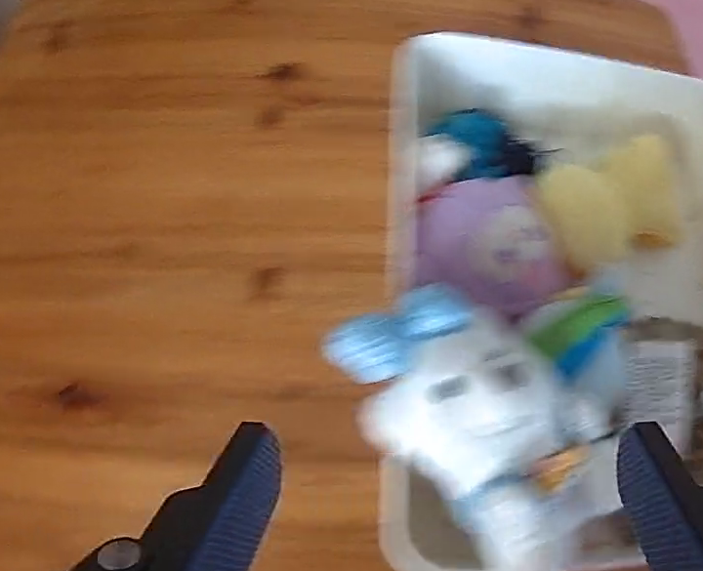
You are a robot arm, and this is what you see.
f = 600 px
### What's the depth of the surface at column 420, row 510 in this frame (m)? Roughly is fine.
Depth: 0.30 meters.

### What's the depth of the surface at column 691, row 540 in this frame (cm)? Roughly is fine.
7 centimeters.

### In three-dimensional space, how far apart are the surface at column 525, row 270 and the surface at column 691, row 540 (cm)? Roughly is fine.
Roughly 24 centimeters.

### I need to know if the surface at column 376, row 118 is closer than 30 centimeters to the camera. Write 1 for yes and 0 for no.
0

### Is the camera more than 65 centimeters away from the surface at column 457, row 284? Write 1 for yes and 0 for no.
0

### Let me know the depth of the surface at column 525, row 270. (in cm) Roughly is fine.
I'd say 31 centimeters.

